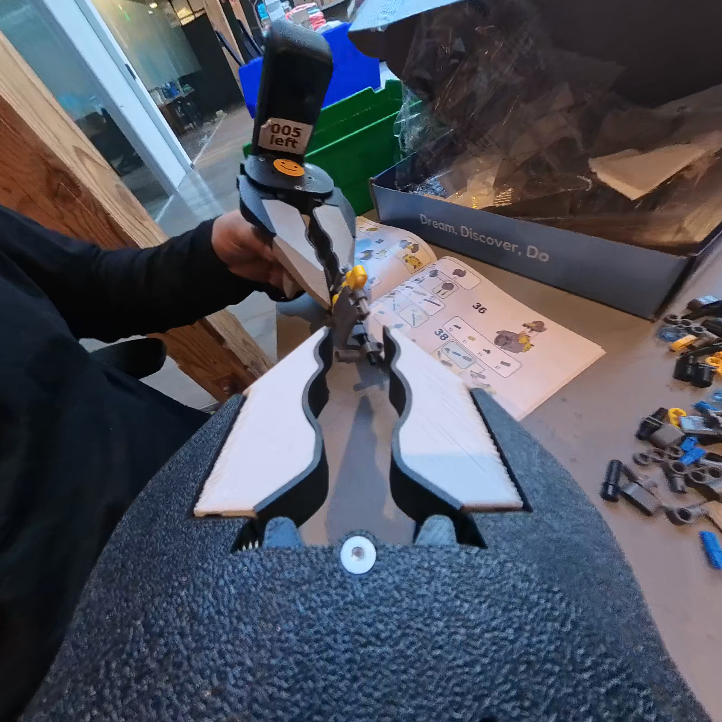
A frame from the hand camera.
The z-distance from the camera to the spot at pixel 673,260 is 19.0 cm.
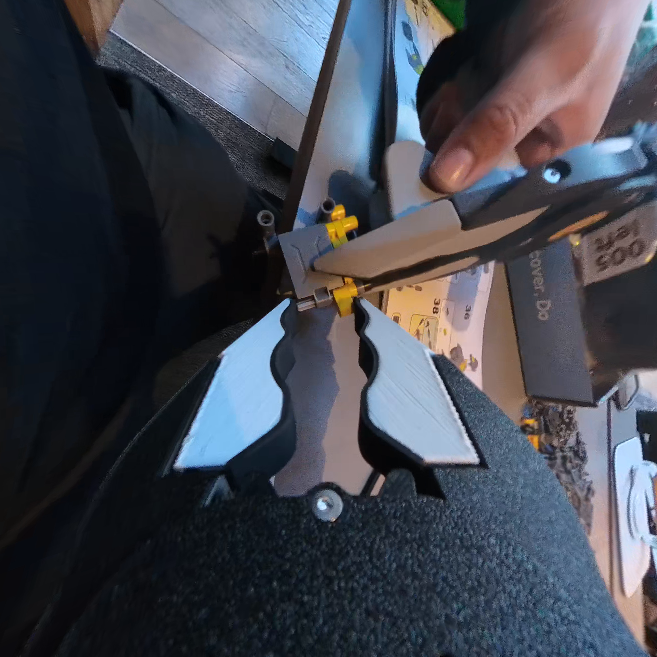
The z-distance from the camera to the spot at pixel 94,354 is 13.3 cm.
